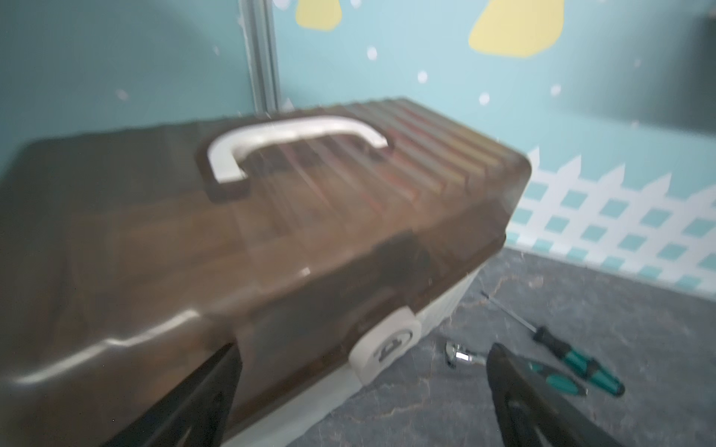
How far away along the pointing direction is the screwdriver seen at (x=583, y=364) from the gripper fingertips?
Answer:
12.0cm more.
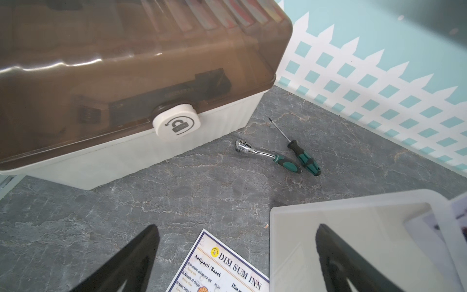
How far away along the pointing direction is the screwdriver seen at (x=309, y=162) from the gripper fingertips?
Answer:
23.0cm more.
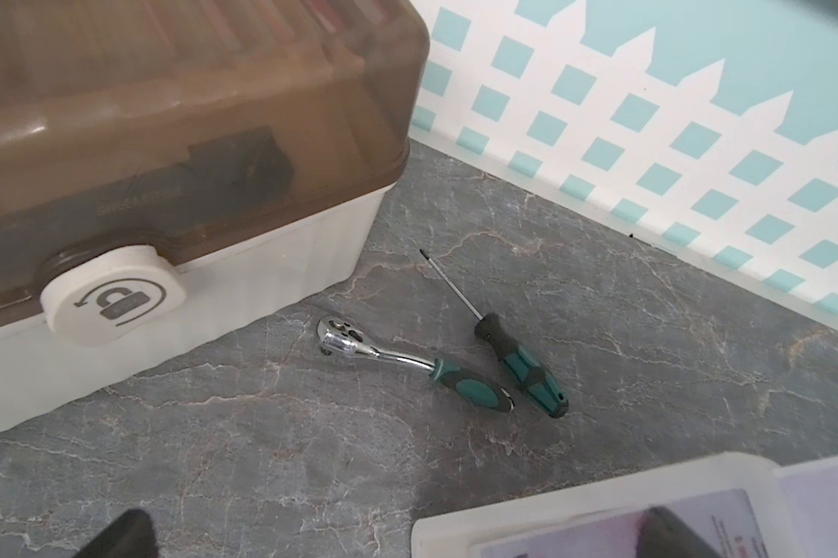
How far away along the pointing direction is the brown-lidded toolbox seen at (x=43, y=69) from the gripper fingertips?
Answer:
10.6cm more.
